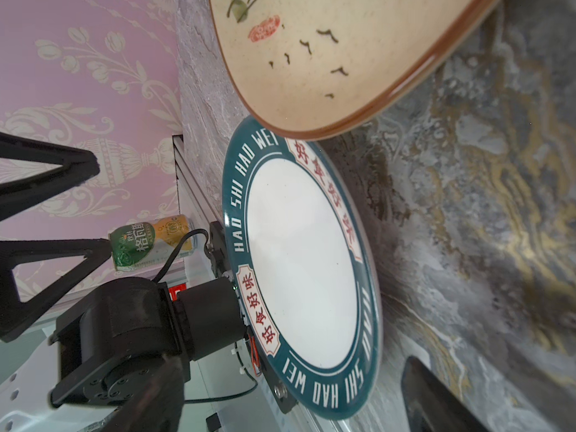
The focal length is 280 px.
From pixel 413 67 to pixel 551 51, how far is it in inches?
1.47

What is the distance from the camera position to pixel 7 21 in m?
0.32

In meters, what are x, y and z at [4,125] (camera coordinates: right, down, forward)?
(-0.368, -0.110, 0.366)

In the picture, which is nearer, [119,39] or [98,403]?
[98,403]

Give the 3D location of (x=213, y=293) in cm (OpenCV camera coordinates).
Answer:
(-7.1, 6.9, 27.0)

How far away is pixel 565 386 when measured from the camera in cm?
7.9

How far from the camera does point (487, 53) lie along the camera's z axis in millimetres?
79

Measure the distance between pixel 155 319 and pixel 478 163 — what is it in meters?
0.24

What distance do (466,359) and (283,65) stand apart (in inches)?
5.69

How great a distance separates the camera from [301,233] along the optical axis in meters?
0.18

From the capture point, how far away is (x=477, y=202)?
0.293 ft

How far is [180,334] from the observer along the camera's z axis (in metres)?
0.24

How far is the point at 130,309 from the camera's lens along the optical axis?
0.22 metres

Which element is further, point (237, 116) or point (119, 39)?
point (119, 39)

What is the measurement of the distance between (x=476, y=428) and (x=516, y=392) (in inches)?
1.63

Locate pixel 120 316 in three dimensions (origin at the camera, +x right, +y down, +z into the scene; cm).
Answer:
(-13.0, 7.2, 21.8)

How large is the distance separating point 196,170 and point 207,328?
0.21 m

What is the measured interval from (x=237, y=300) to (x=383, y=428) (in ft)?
0.52

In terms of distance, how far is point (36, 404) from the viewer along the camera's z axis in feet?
0.67

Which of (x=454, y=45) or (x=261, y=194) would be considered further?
(x=261, y=194)

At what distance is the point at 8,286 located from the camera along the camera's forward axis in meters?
0.20

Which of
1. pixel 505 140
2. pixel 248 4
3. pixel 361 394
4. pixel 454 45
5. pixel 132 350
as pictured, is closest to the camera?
pixel 454 45

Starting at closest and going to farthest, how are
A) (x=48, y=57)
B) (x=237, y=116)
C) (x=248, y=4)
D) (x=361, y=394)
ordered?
1. (x=361, y=394)
2. (x=248, y=4)
3. (x=237, y=116)
4. (x=48, y=57)
